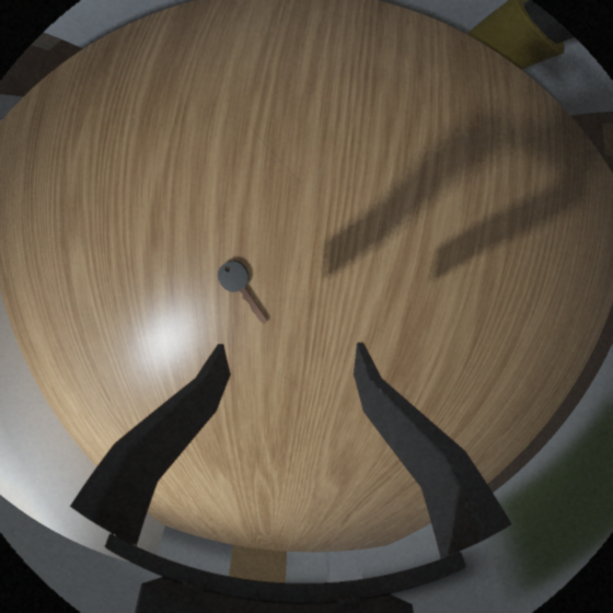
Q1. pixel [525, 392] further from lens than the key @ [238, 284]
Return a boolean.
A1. True

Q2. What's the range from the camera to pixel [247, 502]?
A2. 0.349 metres.

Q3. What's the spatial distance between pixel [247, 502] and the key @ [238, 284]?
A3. 0.455 metres.

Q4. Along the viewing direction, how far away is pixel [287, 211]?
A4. 0.146 metres.

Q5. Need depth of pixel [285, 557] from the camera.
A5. 1.166 metres.

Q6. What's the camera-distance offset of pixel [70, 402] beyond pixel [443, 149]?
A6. 0.131 metres.

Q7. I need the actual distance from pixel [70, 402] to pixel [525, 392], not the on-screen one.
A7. 0.768 metres.

